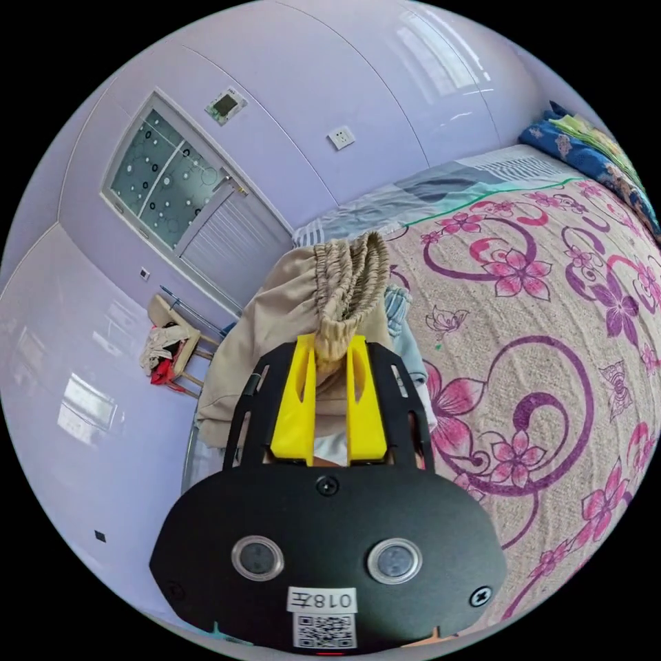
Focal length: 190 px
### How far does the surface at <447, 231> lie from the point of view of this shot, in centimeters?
Roughly 36.9 cm.

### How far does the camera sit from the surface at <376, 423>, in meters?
Roughly 0.070 m.

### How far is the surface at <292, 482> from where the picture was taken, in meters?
Roughly 0.046 m.

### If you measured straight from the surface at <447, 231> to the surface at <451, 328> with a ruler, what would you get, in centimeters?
Roughly 27.7 cm.

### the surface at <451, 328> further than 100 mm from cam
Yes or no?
Yes.

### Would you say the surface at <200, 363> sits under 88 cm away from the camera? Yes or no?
No.

